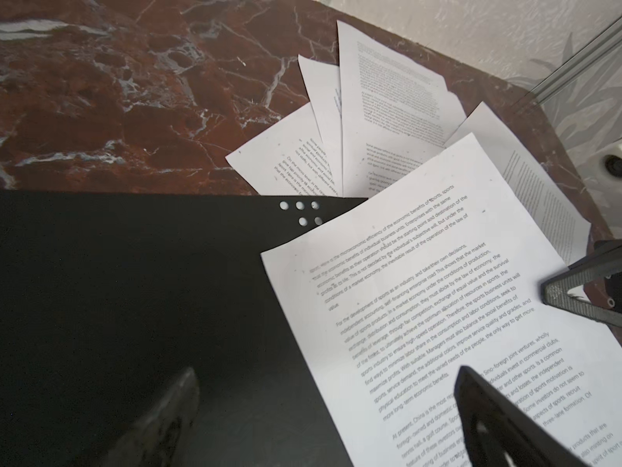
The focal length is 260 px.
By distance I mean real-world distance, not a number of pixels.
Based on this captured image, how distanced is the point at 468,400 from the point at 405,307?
12.3cm

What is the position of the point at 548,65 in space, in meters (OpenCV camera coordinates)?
(0.561, -0.370, 0.579)

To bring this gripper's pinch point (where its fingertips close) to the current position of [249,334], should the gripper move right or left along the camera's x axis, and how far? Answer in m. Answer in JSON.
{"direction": "left", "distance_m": 0.047}

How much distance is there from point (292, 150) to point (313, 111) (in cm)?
6.3

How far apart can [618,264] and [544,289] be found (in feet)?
0.153

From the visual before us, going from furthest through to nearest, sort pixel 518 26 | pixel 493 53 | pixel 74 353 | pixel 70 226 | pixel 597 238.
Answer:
pixel 493 53
pixel 518 26
pixel 597 238
pixel 70 226
pixel 74 353

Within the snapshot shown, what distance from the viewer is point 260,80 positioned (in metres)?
0.280

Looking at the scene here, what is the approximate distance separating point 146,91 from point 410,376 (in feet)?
0.991

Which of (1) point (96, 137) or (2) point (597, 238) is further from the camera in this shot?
(2) point (597, 238)

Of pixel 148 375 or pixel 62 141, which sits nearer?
pixel 148 375

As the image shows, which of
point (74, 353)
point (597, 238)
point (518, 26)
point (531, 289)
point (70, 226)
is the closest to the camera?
point (74, 353)

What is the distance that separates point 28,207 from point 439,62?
0.576 m

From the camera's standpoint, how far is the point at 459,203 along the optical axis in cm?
21.2

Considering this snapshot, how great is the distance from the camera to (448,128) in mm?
391

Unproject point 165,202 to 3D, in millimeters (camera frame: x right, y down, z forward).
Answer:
(-106, -21, 198)

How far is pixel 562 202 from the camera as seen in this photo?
45.4cm

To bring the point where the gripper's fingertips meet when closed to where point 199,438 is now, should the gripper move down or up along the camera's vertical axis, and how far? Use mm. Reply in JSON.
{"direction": "down", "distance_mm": 60}

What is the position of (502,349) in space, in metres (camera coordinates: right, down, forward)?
(0.145, 0.082, 0.190)

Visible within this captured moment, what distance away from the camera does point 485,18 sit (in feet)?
1.538

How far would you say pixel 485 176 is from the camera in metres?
0.214

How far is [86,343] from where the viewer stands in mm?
154

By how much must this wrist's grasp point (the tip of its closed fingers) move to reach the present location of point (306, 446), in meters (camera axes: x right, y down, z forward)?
(-0.008, 0.080, 0.078)

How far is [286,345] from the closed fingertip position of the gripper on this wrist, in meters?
0.102

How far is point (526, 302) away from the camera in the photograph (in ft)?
0.635

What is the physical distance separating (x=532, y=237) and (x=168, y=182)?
11.44 inches

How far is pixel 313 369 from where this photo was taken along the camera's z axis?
0.191 metres

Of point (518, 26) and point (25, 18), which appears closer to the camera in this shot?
point (25, 18)
